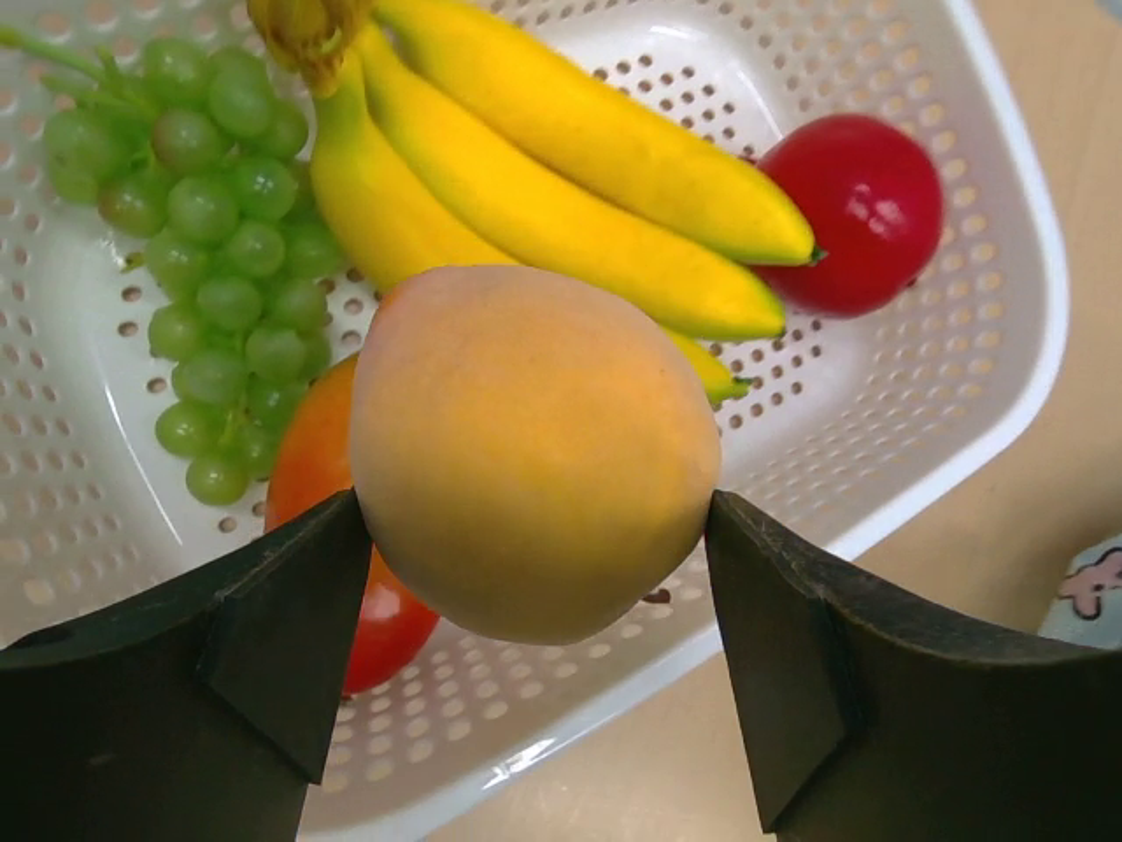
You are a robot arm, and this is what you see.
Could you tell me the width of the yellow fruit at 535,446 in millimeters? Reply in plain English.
Probably around 67 mm.
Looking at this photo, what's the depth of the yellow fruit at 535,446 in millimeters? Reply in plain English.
About 110 mm.
